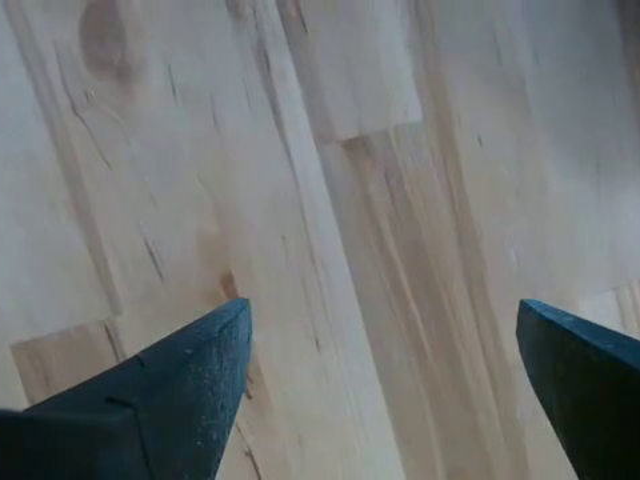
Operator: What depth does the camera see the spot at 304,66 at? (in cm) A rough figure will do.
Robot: Around 17 centimetres.
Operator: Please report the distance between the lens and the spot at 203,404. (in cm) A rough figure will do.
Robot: The camera is 8 centimetres from the spot at 203,404.
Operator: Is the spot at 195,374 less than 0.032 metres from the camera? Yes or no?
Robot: No.
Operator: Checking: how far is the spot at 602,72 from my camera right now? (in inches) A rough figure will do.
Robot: About 7 inches.
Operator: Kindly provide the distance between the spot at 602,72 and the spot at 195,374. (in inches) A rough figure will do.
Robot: They're about 7 inches apart.
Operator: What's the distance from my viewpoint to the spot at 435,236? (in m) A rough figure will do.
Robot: It's about 0.17 metres away.
